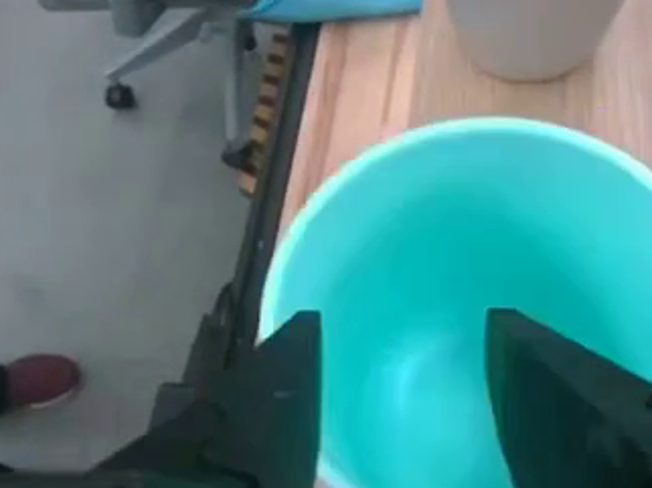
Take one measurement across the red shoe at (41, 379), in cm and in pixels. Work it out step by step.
Actual size ≈ 13.2 cm
Edge pixels: (8, 382), (82, 376)
Apparent size = √((82 − 8)² + (382 − 376)²) = 74 px
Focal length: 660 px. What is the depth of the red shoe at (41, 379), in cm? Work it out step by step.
Distance from the camera = focal length × actual size / apparent size = 660 × 13.2 / 74 = 117.7 cm
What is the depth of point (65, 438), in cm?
123.4
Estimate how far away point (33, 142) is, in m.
1.592
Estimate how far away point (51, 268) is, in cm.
141.7
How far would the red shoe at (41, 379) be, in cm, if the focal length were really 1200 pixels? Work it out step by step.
Distance from the camera = focal length × actual size / apparent size = 1200 × 13.2 / 74 = 214.1 cm
